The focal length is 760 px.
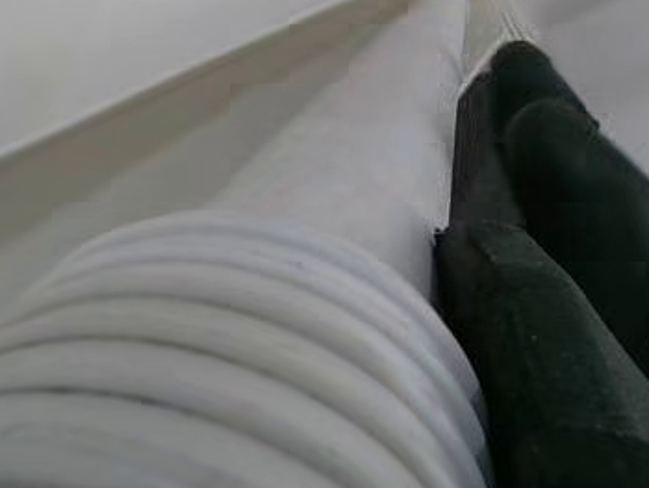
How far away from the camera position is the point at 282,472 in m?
0.064

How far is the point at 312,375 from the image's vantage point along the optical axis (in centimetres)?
7.0

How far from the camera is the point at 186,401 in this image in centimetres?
6.7

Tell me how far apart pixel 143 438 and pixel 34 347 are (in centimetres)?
1.5

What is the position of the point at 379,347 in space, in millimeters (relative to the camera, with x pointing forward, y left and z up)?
(70, -5, -9)

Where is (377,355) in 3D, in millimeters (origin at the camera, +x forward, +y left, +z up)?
(70, -5, -10)

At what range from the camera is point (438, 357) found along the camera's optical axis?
0.068 meters

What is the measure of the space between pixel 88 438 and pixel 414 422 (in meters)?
0.028

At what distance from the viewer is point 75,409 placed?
6.5 cm

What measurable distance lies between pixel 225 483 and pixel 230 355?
0.012 m

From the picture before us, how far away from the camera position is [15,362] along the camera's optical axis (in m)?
0.070

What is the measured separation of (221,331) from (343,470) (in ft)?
0.054

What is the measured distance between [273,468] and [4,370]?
0.026m

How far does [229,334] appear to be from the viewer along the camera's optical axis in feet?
0.233

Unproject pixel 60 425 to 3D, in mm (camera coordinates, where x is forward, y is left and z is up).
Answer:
(63, 21, -14)

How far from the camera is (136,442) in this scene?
0.208 ft

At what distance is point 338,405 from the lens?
69mm
